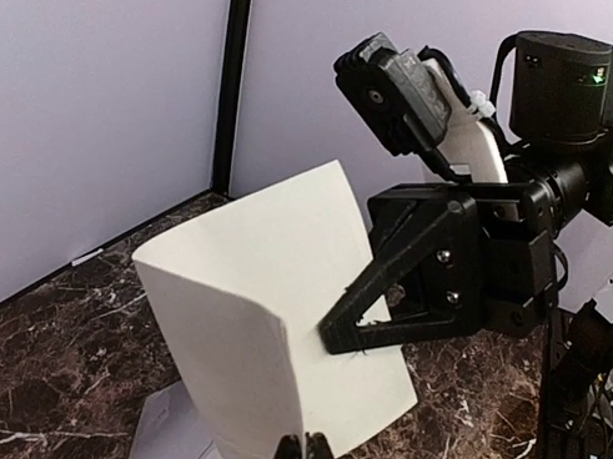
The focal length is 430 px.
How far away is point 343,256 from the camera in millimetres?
175

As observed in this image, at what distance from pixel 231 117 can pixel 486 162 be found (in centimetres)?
76.5

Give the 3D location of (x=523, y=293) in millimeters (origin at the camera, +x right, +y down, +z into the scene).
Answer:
(98, 29, 175)

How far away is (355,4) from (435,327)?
2.177 feet

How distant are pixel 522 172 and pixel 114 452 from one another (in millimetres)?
433

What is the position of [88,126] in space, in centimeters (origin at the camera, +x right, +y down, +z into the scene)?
(-32.9, -15.5, 57.6)

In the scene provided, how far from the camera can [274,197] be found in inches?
6.37

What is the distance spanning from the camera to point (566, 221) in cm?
22.2

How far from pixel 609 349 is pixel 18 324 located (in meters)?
0.780

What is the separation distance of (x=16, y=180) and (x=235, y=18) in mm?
519

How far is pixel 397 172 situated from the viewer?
0.769 meters

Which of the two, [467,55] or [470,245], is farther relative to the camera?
[467,55]

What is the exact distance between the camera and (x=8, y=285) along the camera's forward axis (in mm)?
521

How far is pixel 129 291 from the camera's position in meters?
0.581

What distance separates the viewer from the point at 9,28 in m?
0.396

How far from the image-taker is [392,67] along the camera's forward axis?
6.31 inches

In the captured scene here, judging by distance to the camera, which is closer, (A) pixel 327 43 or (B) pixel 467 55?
(B) pixel 467 55

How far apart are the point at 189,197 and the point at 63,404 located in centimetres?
55.4

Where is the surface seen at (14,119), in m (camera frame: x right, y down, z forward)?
(-0.379, -0.143, 0.455)

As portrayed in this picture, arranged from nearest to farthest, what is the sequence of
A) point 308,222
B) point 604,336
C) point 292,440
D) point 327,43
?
point 292,440
point 308,222
point 604,336
point 327,43

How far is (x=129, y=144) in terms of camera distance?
670mm

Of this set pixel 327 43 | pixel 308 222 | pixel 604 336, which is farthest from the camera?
pixel 327 43

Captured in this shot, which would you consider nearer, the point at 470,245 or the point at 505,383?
the point at 470,245
